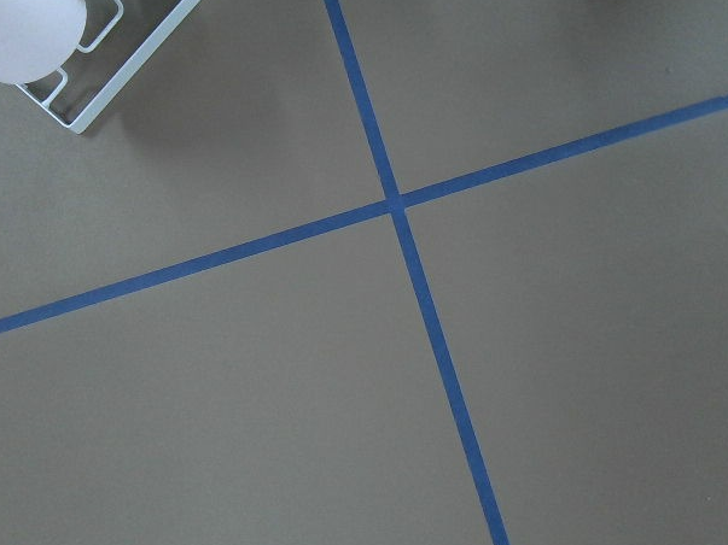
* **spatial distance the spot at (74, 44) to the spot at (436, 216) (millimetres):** 237
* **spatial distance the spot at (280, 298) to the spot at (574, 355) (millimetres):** 197
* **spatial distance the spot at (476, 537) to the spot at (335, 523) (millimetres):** 91
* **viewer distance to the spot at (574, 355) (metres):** 0.367
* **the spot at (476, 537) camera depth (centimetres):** 35.9
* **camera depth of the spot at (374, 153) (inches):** 15.2
